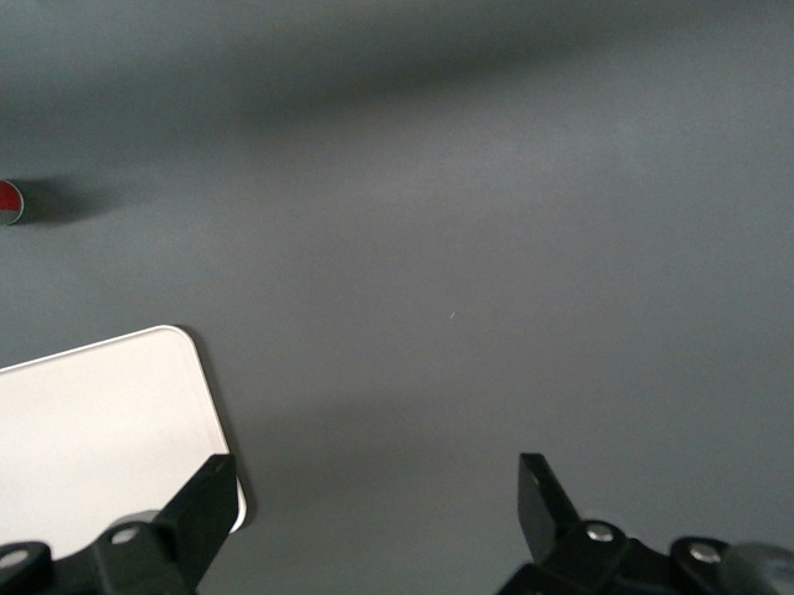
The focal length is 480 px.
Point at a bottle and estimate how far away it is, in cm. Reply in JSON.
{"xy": [8, 201], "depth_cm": 52.7}
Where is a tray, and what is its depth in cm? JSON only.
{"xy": [118, 415], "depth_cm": 57.4}
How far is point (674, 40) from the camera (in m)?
0.53
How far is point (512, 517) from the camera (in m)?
0.59
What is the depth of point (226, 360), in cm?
56.7
